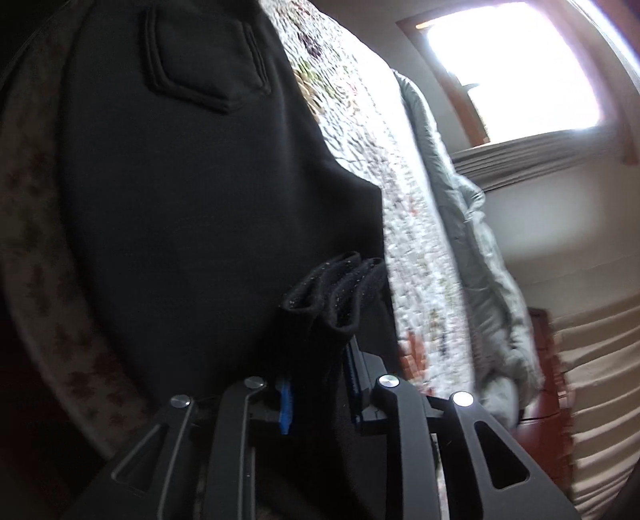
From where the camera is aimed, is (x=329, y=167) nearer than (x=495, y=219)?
Yes

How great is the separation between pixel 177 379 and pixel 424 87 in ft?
7.586

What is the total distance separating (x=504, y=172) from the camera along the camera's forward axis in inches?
54.15

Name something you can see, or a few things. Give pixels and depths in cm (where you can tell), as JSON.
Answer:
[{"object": "pocket", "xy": [204, 60]}, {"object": "black pants", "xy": [199, 199], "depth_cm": 9.5}]

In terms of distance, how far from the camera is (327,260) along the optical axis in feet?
0.513

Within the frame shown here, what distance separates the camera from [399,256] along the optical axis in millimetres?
293

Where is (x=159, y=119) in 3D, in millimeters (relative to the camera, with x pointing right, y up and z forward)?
(-73, 70, 77)

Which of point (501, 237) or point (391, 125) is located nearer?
point (391, 125)

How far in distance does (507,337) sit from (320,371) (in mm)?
935

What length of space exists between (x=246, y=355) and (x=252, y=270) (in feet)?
0.130

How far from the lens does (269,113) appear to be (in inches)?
5.25

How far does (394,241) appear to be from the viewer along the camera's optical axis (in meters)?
0.291

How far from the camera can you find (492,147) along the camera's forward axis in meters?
1.347

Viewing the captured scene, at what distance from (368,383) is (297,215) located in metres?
0.104

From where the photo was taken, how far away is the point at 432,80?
4.654 ft

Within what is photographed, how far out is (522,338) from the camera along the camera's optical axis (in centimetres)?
77.3

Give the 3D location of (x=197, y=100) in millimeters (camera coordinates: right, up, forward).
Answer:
(-63, 88, 91)

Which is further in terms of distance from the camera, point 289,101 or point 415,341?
point 415,341
